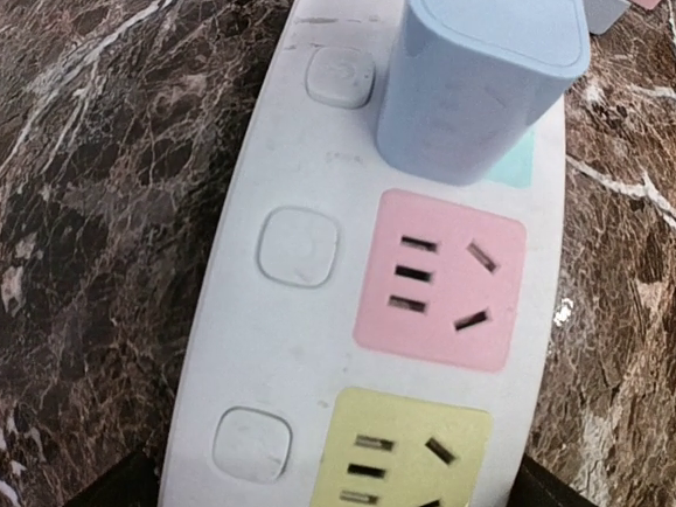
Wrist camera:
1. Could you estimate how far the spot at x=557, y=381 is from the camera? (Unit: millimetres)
107
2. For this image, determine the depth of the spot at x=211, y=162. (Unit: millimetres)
115
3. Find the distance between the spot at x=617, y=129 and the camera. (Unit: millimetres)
125
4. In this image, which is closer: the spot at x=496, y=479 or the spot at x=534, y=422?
spot at x=496, y=479
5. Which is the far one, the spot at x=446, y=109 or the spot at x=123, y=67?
spot at x=123, y=67
